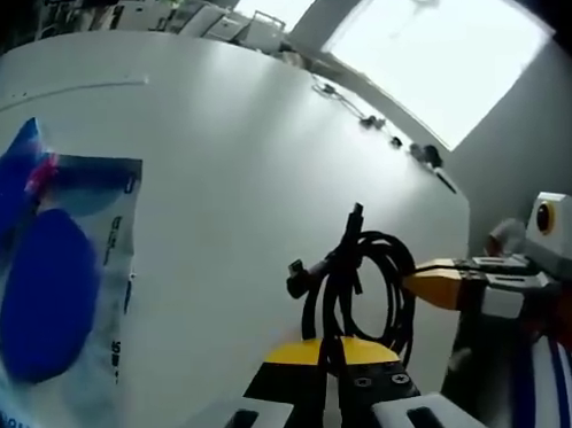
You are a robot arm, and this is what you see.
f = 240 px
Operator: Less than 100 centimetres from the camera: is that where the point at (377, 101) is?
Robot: no
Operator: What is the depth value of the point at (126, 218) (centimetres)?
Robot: approximately 14.1 centimetres
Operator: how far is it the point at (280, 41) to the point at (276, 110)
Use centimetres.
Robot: approximately 199.6 centimetres
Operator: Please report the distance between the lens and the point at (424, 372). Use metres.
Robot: approximately 0.173 metres
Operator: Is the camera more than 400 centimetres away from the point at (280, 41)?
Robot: no
